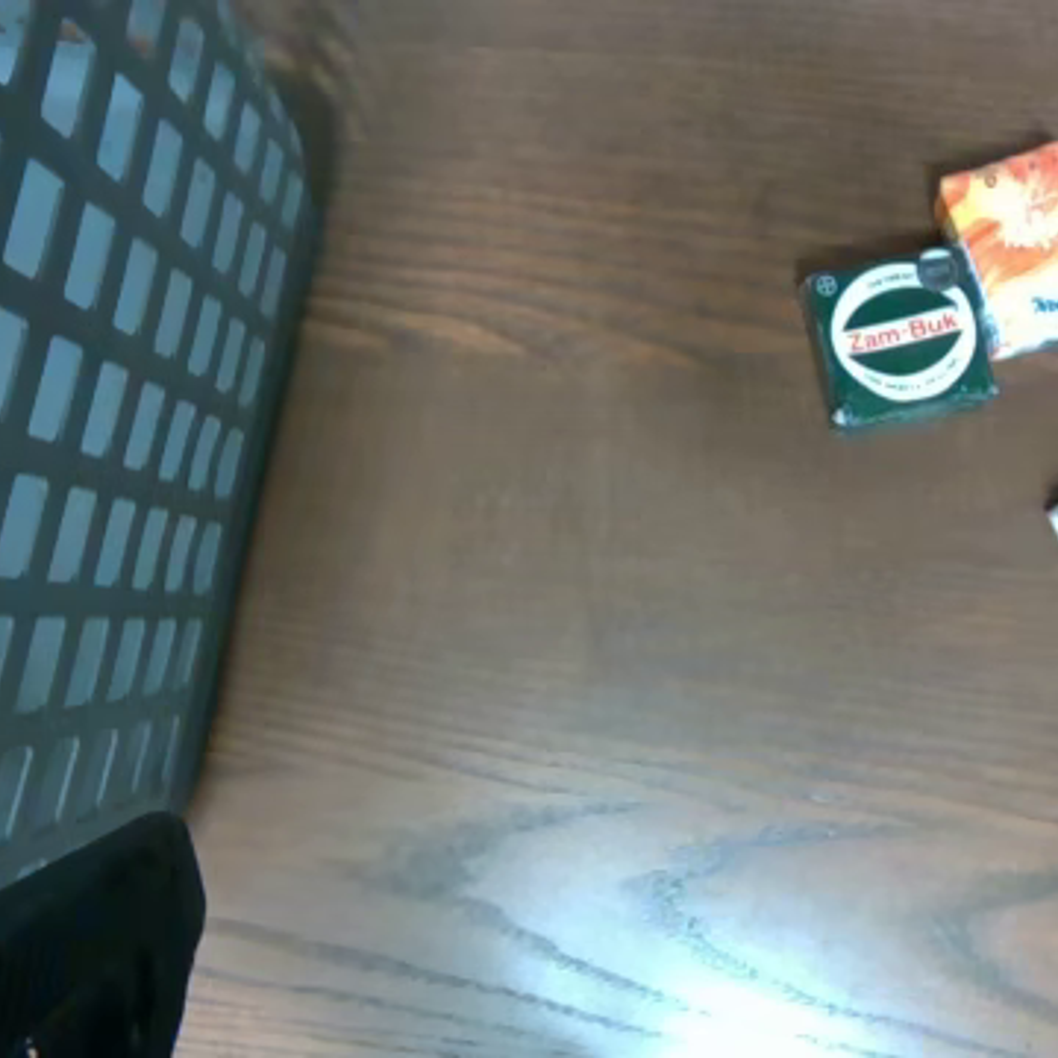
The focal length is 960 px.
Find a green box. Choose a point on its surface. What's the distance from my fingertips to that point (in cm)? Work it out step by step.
Where the fingertips would meet: pixel (639, 868), depth ≈ 9.5 cm
Green box: pixel (897, 310), depth ≈ 37.3 cm
Forward = object depth − fingertip depth = 37.3 − 9.5 = 27.8 cm
Right of the fingertips ≈ 9.8 cm
Down from the fingertips ≈ -12.0 cm
Straight-line distance = √(forward² + right² + down²) = √(27.8² + 9.8² + (-12.0)²) = 31.8 cm
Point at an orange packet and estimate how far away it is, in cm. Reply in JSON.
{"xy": [1015, 207], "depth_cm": 37.2}
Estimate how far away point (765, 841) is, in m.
0.38
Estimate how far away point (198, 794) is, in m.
0.39
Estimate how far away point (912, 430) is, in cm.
39.1
